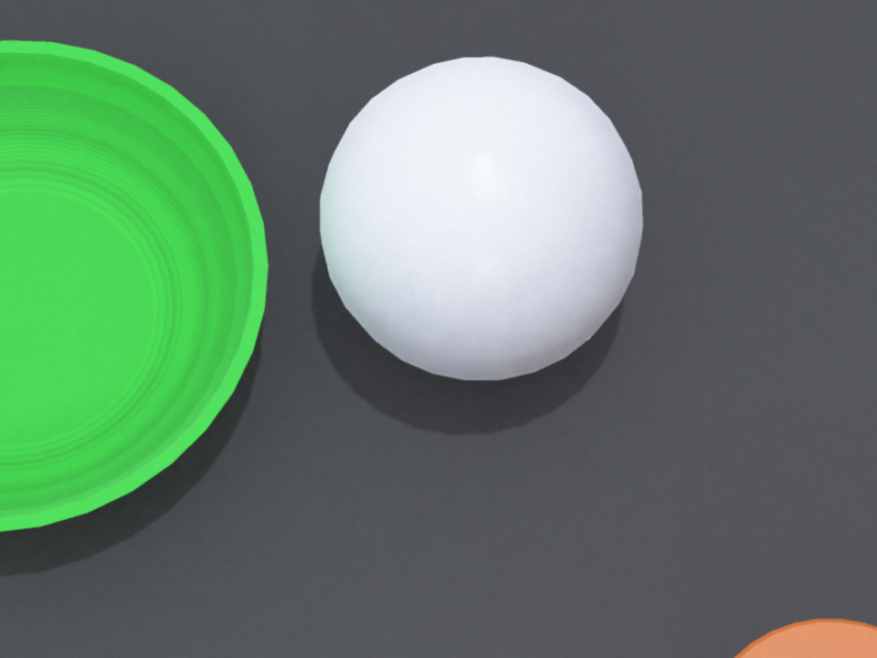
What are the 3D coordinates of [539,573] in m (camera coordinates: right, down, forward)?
(0.021, 0.052, 0.575)

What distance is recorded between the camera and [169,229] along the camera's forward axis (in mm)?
600

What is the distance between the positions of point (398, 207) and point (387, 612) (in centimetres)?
9.0

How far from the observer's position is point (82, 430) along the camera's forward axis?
1.918 ft

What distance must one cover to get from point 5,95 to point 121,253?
0.04 metres

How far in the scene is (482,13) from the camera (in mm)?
628

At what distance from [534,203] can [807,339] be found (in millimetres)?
88

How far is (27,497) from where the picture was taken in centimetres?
57.0

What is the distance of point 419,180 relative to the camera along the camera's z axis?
0.54 meters

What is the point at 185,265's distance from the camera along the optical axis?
1.956 ft

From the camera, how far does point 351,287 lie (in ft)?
1.82

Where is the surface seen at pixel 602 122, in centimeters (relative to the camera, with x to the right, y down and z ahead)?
(3.4, -4.2, 55.7)

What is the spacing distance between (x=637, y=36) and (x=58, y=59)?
0.13m

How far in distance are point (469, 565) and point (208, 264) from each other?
0.09 m

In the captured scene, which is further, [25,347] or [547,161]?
[25,347]

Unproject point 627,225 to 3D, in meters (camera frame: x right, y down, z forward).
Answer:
(0.038, -0.021, 0.554)

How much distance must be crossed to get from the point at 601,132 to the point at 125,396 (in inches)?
4.71

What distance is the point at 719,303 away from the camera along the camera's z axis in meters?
0.60

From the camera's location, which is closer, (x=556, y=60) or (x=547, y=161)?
(x=547, y=161)

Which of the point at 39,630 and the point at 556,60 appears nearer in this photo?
the point at 39,630

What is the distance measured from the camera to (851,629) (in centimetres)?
51.6
